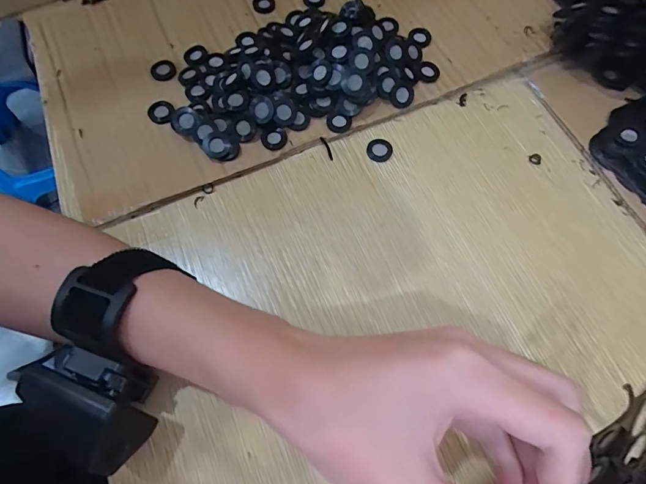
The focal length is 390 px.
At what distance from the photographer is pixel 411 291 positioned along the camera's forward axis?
24.5 cm

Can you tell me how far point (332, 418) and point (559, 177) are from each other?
9.62 inches

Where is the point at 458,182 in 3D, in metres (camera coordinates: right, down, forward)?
(0.098, -0.043, 0.279)

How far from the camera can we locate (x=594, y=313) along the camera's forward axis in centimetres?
24.2

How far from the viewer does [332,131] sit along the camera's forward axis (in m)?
0.285

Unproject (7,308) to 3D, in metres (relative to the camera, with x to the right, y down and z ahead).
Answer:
(-0.160, 0.034, 0.196)

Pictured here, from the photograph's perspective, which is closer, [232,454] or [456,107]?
[232,454]

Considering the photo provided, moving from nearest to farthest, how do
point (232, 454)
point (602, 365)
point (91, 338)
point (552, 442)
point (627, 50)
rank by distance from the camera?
point (552, 442), point (91, 338), point (232, 454), point (602, 365), point (627, 50)

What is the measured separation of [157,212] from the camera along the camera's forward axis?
26.3 cm

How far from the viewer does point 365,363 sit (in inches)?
6.01

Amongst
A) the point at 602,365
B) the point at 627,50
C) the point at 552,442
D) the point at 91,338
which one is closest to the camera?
the point at 552,442

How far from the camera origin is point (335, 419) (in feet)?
0.475

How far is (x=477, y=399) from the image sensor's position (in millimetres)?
136

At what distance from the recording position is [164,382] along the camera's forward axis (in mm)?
217

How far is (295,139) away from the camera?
28.1 cm

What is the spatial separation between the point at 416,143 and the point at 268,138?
11.1 cm

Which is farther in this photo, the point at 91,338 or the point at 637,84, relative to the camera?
the point at 637,84

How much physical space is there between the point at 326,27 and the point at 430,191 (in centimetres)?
14.2

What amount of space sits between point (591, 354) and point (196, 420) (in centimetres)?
23.4

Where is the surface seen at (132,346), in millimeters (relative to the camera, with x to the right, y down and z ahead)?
(-88, 48, 178)

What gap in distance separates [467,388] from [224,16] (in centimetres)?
42.1

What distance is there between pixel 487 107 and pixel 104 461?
1.092 ft

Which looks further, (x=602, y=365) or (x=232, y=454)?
(x=602, y=365)
